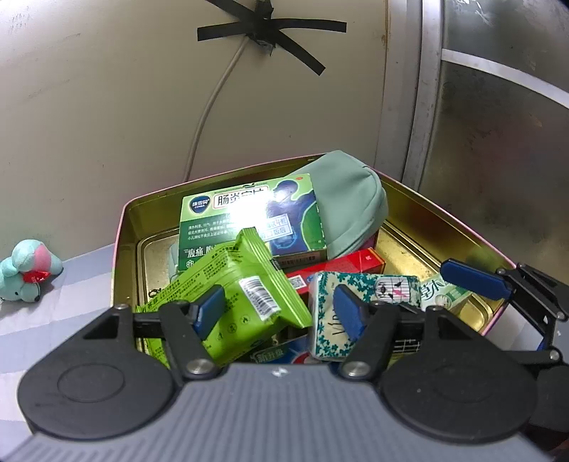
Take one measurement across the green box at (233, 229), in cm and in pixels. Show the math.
Actual size ≈ 12.1 cm
Opposite edges: (179, 238), (319, 216)
Size in the image = sqrt((319 - 179)^2 + (238 - 216)^2) = 142 px
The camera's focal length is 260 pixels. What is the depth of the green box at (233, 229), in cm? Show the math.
Depth = focal length * actual size / size in the image = 260 * 12.1 / 142 = 22.2 cm
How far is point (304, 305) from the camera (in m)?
0.161
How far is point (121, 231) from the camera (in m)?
0.230
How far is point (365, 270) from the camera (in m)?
0.196
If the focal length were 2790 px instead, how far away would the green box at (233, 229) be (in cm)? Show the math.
Depth = focal length * actual size / size in the image = 2790 * 12.1 / 142 = 237.7 cm
